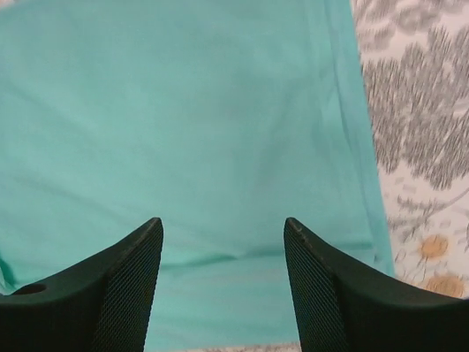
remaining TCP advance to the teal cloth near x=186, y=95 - 14 centimetres
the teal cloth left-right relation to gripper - Left
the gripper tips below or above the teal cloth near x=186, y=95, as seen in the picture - Below
